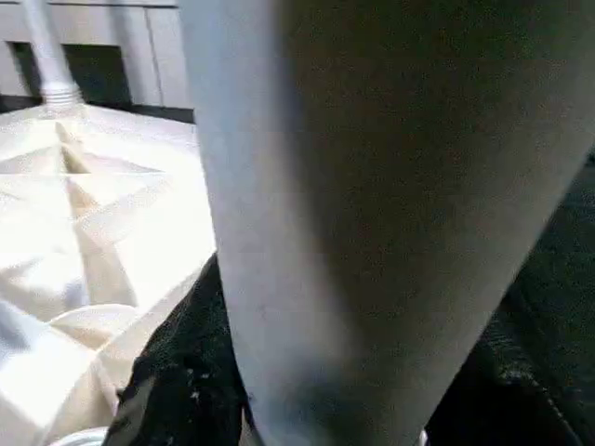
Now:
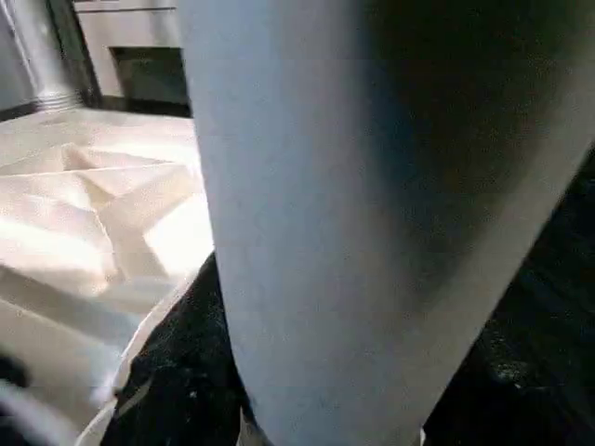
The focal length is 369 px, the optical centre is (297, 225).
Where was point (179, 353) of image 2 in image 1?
on the gripper
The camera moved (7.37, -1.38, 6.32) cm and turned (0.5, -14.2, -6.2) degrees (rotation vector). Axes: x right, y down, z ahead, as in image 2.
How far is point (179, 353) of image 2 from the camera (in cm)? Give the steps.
Same point in image 1: it moves with the camera, so can't triangulate
Depth by eye ≈ 6.6 cm
